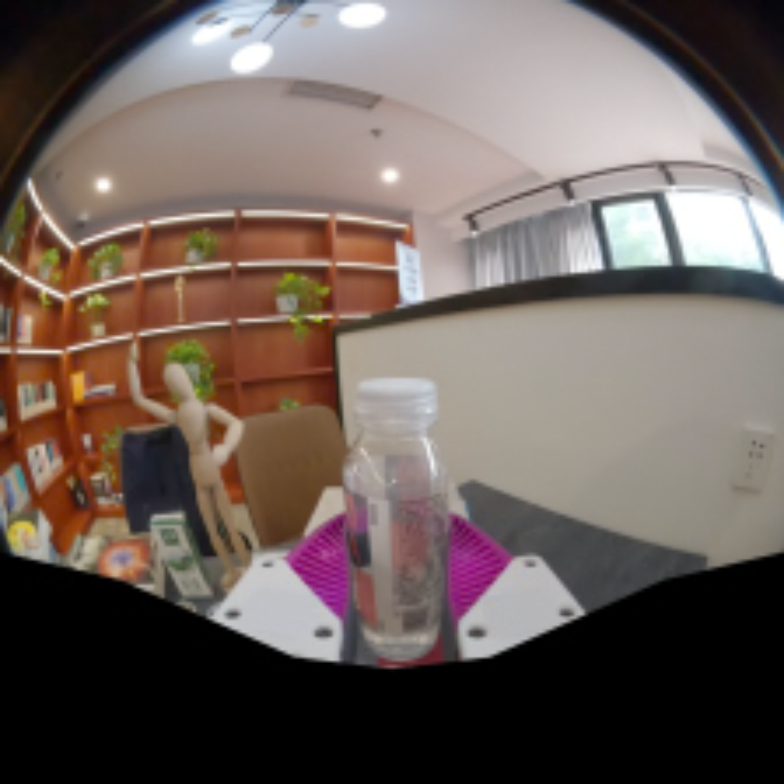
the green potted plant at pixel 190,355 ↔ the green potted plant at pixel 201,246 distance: 81.1cm
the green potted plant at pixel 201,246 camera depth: 171.4cm
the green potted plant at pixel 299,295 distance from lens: 210.8cm
